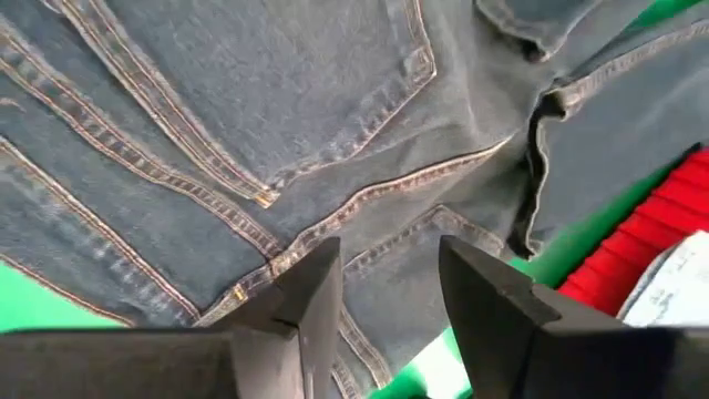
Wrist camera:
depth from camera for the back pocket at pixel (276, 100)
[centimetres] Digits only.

18.7

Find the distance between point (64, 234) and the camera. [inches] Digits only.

6.8

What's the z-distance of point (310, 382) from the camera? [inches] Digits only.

2.7

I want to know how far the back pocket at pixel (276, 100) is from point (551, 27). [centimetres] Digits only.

17.6

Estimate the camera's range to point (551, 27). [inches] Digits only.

8.7

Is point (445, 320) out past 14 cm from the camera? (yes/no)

yes

